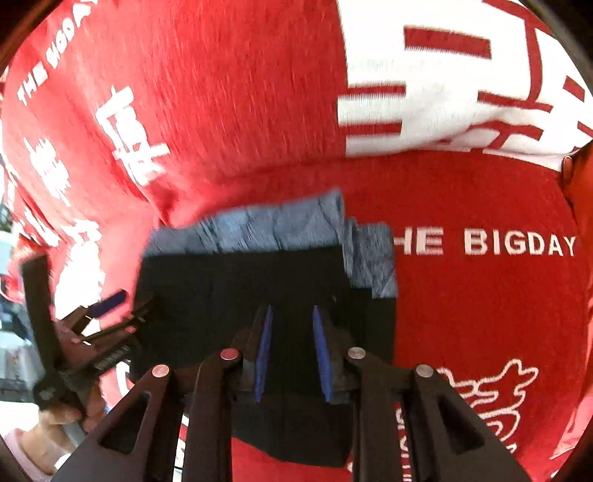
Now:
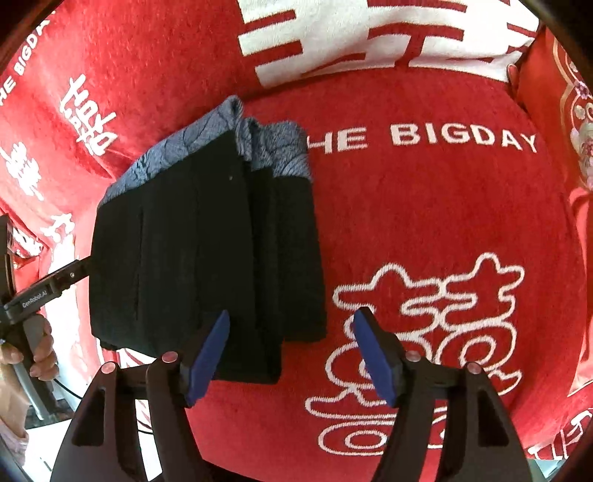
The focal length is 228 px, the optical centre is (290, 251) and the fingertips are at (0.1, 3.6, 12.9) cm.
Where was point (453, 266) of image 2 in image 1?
[487, 370]
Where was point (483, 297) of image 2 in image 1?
[502, 393]
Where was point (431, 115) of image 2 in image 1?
[499, 221]
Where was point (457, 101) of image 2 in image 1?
[520, 203]
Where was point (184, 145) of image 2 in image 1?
[274, 237]
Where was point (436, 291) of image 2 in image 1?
[471, 390]
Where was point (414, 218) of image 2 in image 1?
[469, 331]
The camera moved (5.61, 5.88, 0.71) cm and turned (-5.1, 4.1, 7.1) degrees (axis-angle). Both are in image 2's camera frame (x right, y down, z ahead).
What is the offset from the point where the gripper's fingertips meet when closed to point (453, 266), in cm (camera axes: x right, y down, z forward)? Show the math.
In image 1: (487, 370)
Lens distortion: too large to triangulate
Depth by eye ≈ 12.9 cm
Right of the camera ≈ 11.4 cm
Down from the camera ≈ 1.1 cm
Offset = (right, down, depth) - fingertips = (11.4, 1.1, 12.9) - (0.1, 3.6, 12.9) = (11.3, -2.5, 0.0) cm
Between the fingers? no
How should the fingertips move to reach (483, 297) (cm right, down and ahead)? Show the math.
In image 1: (502, 393)
Lens distortion: too large to triangulate
Depth by eye ≈ 11.5 cm
Right of the camera ≈ 13.6 cm
Down from the camera ≈ 3.3 cm
Offset = (right, down, depth) - fingertips = (13.6, 3.3, 11.5) - (0.1, 3.6, 12.9) = (13.5, -0.3, -1.4) cm
Between the fingers? no
